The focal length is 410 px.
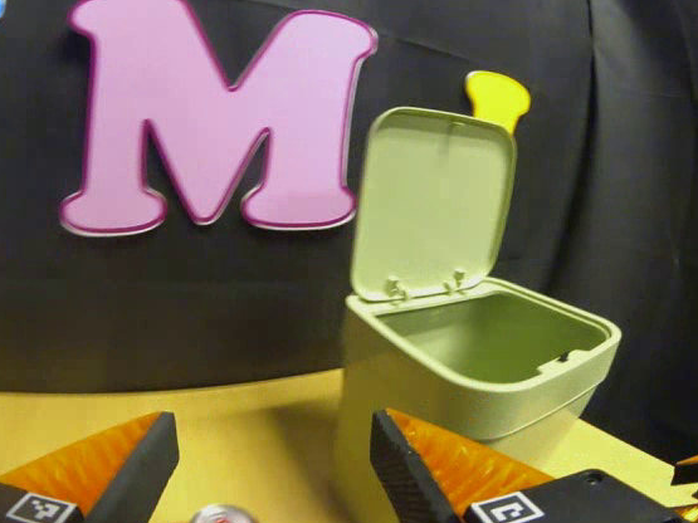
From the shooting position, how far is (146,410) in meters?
0.507

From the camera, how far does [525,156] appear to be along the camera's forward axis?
26.18 inches

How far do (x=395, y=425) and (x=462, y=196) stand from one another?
298 millimetres

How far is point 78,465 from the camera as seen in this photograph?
0.287ft

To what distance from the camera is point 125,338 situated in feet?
1.517

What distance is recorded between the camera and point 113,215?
1.253 feet

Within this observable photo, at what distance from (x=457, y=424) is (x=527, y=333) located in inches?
7.98

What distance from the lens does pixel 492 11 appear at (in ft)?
1.752

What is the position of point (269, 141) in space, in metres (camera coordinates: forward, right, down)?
(0.432, -0.087, -0.155)

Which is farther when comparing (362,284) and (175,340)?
(175,340)

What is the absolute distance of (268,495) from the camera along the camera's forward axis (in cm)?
39.5

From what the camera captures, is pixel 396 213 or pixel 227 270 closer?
pixel 396 213

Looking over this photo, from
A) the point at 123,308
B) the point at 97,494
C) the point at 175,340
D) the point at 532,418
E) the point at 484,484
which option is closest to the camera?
the point at 97,494

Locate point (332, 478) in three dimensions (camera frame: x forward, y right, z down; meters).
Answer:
(0.414, -0.006, 0.290)

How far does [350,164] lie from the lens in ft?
1.600

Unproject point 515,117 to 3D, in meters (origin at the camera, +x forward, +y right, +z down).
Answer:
(0.617, 0.299, -0.271)

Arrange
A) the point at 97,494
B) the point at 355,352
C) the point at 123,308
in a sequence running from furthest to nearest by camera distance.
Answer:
the point at 123,308
the point at 355,352
the point at 97,494

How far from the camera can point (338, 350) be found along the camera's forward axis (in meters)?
0.623

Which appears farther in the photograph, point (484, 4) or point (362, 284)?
point (484, 4)

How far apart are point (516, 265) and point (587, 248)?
0.228 m

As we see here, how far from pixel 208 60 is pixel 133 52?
3.24 inches

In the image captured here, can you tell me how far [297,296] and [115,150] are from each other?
1.041ft

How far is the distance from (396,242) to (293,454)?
347 millimetres
